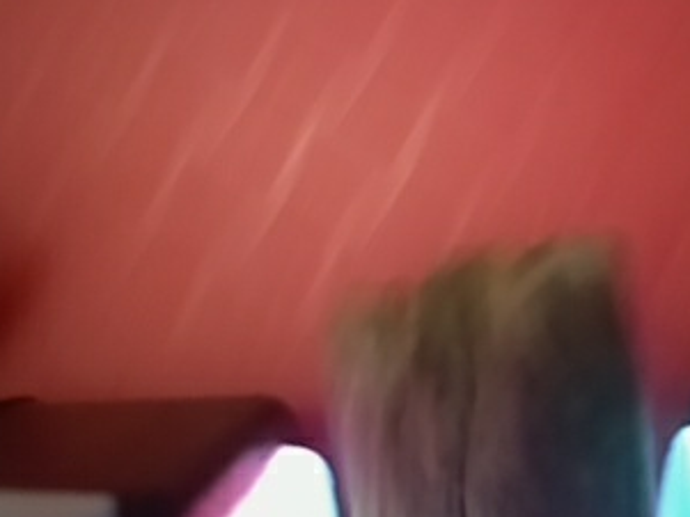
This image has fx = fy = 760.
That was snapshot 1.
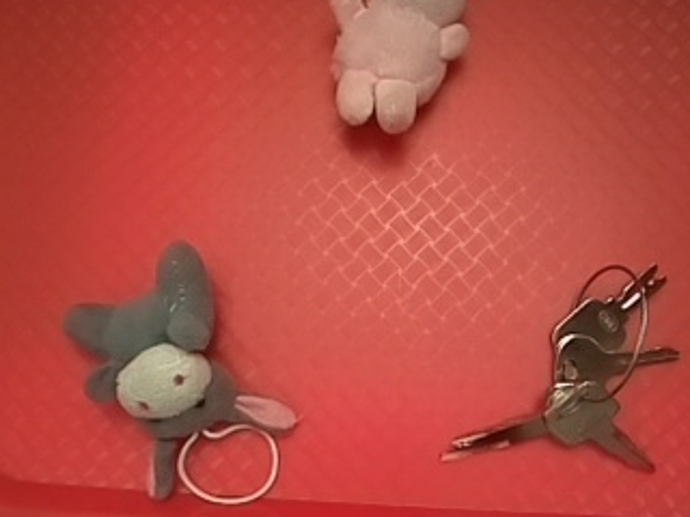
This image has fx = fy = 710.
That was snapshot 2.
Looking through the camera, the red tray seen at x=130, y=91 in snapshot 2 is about 291 mm away.
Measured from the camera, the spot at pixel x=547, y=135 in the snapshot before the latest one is 66 mm away.
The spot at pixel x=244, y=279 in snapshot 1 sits 71 mm from the camera.
